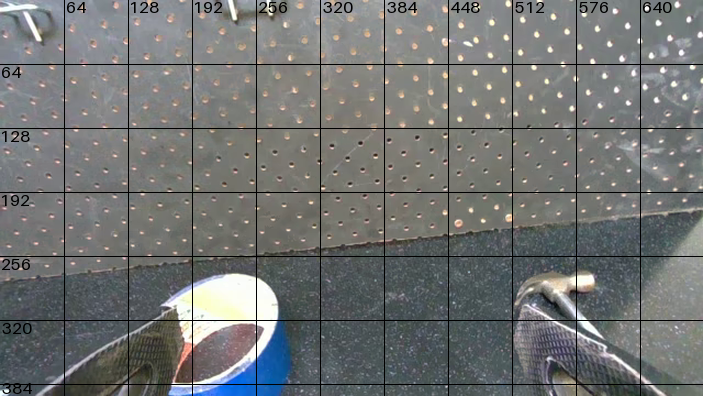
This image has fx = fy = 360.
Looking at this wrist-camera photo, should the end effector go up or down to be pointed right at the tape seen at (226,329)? down
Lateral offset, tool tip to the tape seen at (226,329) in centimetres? left: 9.9 cm
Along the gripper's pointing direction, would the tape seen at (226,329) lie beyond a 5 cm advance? yes
